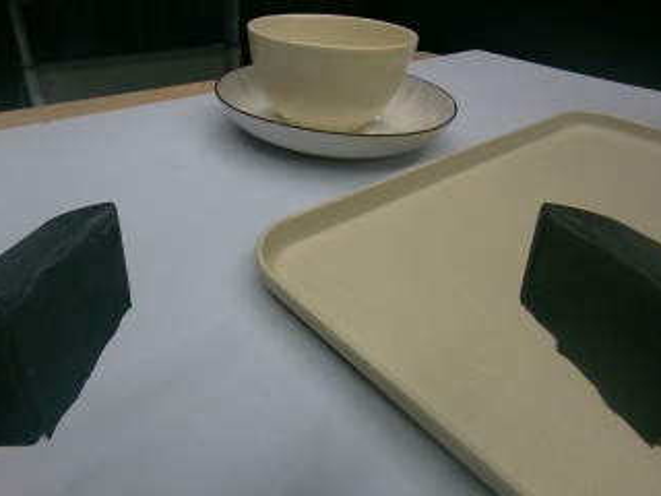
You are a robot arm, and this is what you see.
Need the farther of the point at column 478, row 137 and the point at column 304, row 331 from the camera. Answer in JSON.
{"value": "point at column 478, row 137"}
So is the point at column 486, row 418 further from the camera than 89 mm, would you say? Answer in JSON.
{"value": true}
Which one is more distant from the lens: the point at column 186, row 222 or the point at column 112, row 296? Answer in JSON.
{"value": "point at column 186, row 222"}
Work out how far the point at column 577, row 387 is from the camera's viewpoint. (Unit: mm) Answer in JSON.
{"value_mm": 169}
